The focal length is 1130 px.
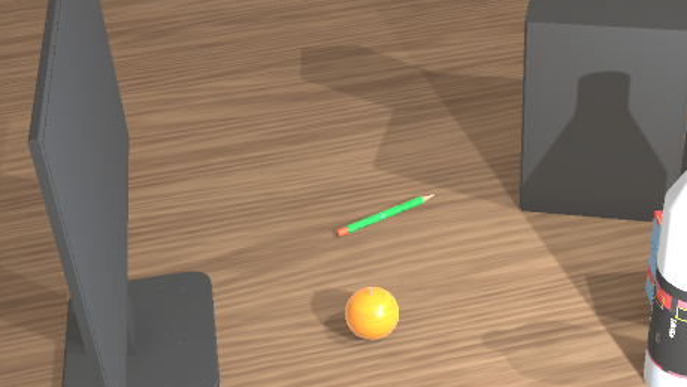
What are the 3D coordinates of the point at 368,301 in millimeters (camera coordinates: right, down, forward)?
(28, 120, 1256)

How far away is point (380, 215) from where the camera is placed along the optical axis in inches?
57.47

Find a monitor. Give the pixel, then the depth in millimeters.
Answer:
(97, 220), 1063 millimeters

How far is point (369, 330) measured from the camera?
1.25 m

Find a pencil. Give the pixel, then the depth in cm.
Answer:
[381, 215], 146.1 cm

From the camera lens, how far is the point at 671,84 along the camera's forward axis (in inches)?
51.39

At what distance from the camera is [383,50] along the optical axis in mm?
1842

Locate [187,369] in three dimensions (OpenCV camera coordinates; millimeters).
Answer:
(-172, 194, 1252)

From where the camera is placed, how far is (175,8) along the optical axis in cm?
201.6

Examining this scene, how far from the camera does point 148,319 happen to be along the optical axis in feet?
4.35

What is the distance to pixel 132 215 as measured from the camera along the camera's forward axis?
59.57 inches

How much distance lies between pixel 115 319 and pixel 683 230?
0.54 m

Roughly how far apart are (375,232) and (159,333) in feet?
1.02

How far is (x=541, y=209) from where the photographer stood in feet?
4.77
